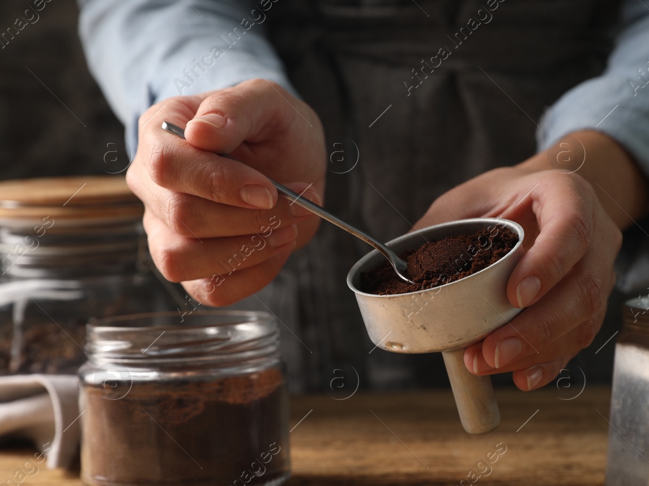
camera range to the glass jar of ground coffee @ <184, 411>: 474 millimetres.
the metal spoon z distance from camera: 440 millimetres.
camera-to-surface at <205, 147> distance: 442 millimetres.
shallower of the surface at <92, 473> and the surface at <485, 287>: The surface at <485, 287>.
